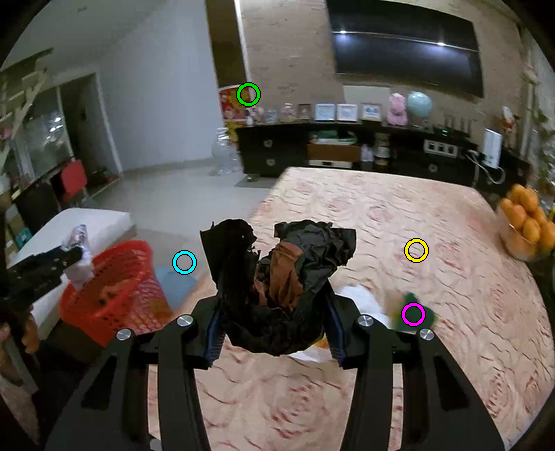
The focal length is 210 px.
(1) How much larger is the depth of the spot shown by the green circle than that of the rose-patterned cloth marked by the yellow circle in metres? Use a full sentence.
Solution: The additional distance from the camera to the spot shown by the green circle, beyond the rose-patterned cloth marked by the yellow circle, is 1.31 metres.
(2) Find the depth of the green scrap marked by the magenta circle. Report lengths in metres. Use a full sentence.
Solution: Relative to the camera, the green scrap marked by the magenta circle sits at a depth of 0.19 metres.
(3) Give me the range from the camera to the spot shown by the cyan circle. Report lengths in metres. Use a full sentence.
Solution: The range from the camera to the spot shown by the cyan circle is 0.99 metres.
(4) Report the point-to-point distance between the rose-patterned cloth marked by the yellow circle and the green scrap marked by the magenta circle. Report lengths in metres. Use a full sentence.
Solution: From the rose-patterned cloth marked by the yellow circle to the green scrap marked by the magenta circle it is 0.16 metres.
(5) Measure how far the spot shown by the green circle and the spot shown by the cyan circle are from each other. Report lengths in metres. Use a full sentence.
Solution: Measured in 3D, the distance from the spot shown by the green circle to the spot shown by the cyan circle is 1.51 metres.
